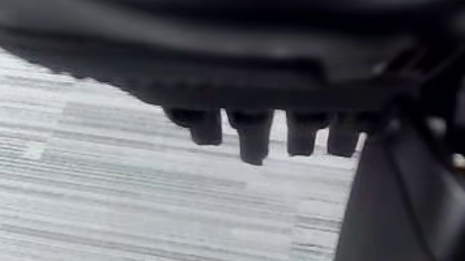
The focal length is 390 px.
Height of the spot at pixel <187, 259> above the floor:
0.00 metres
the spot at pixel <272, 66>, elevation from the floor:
0.51 metres
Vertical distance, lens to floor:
0.56 metres
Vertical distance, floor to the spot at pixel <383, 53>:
0.51 metres
